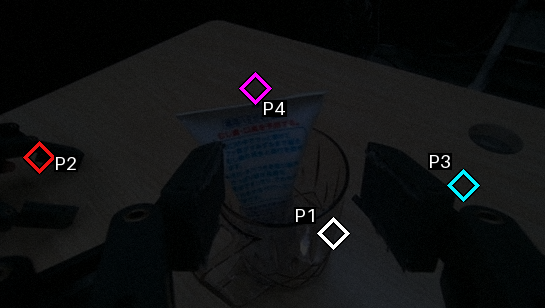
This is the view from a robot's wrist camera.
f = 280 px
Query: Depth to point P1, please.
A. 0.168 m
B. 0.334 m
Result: A. 0.168 m
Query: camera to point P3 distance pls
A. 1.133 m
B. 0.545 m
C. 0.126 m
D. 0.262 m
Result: D. 0.262 m
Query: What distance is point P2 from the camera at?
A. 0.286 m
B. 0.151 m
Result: A. 0.286 m
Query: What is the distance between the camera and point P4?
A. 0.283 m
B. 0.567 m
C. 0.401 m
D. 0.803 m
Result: C. 0.401 m
